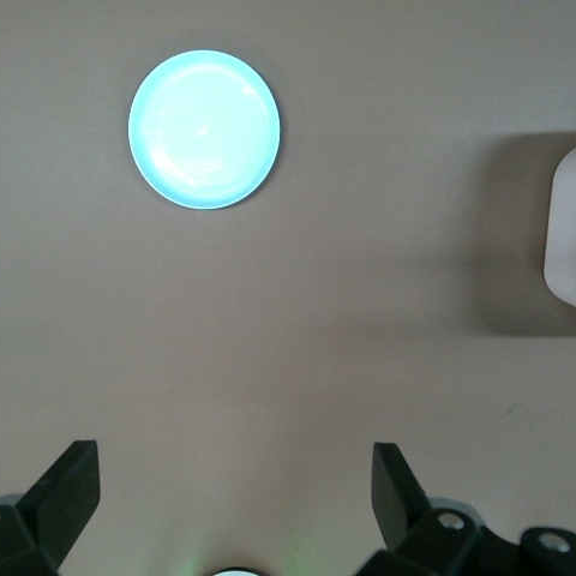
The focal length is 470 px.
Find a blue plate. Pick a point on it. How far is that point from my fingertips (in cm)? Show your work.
Where the fingertips would meet: pixel (235, 468), depth ≈ 16.4 cm
Blue plate: pixel (204, 129), depth ≈ 57.6 cm
Ahead = object depth − fingertip depth = 57.6 − 16.4 = 41.2 cm
Right of the fingertips ≈ -6.4 cm
Down from the fingertips ≈ -26.6 cm
Total distance = √(ahead² + right² + down²) = √(41.2² + (-6.4)² + (-26.6)²) = 49.5 cm
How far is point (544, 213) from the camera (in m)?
0.58
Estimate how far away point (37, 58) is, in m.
0.57
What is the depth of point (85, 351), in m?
0.64
